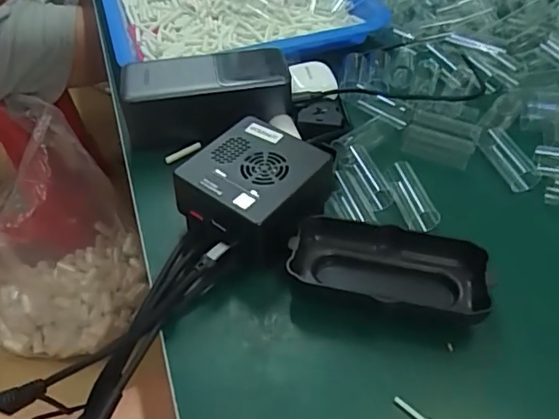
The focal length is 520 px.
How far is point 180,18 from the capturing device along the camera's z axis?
0.54 meters

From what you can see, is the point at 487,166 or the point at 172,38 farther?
the point at 172,38

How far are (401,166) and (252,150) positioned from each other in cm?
10.8

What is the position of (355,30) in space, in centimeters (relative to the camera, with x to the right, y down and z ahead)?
(7.1, -16.7, 48.6)

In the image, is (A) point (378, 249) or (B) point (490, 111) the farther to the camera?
(B) point (490, 111)

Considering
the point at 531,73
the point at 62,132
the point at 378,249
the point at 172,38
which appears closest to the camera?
the point at 378,249

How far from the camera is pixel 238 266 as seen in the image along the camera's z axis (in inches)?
13.01

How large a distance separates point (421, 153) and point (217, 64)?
0.572 feet

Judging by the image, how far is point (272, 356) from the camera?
0.30 metres

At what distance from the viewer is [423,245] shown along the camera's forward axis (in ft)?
1.06

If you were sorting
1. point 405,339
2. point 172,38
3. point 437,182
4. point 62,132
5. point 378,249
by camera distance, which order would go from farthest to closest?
point 62,132
point 172,38
point 437,182
point 378,249
point 405,339

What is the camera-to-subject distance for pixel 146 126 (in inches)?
15.71

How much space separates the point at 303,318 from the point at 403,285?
0.07 m

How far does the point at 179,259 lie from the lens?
33.0 centimetres

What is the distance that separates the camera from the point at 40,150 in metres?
0.80

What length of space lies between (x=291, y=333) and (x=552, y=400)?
0.14m

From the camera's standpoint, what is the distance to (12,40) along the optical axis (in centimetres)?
83.6

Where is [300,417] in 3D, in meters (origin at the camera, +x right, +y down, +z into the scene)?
(0.010, 0.105, 0.274)

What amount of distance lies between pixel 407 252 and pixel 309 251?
0.195ft

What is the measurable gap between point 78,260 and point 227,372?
941 millimetres

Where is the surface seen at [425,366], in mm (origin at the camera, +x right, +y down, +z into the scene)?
(78, 84, 291)

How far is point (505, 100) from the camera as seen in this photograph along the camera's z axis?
433 millimetres

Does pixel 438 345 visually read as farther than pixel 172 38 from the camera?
No
